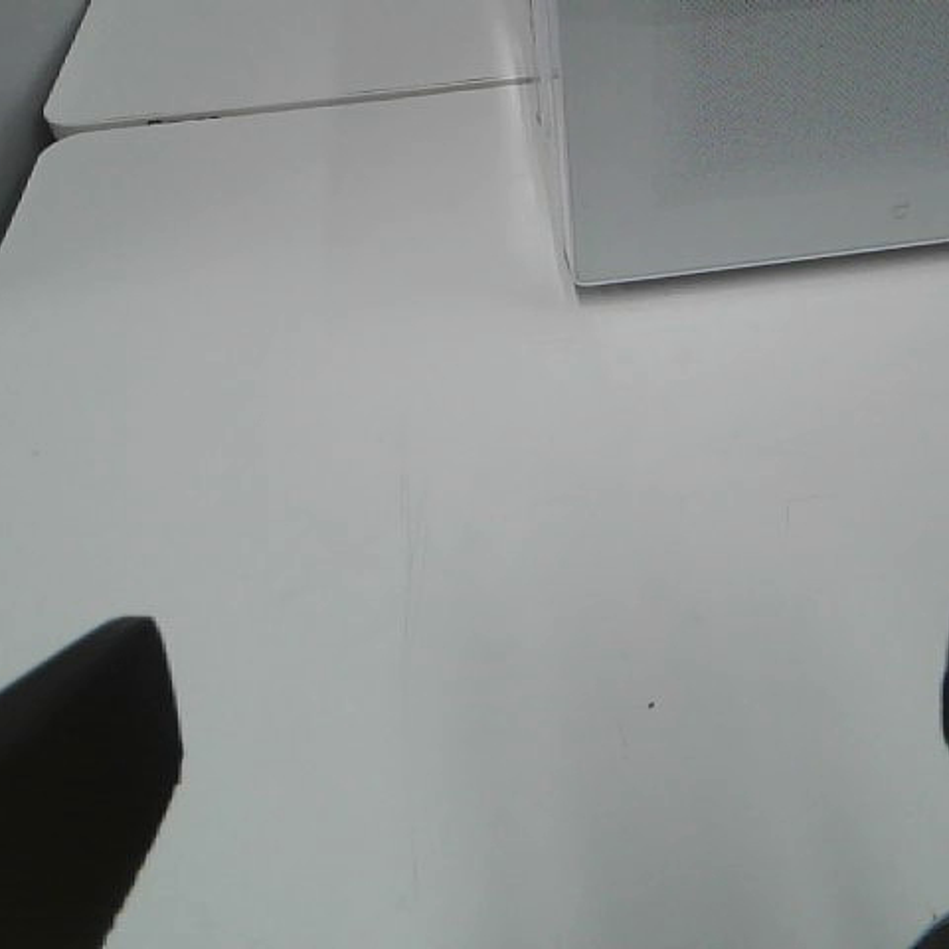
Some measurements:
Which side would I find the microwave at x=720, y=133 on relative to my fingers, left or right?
right
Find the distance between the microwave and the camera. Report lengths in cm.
46.7
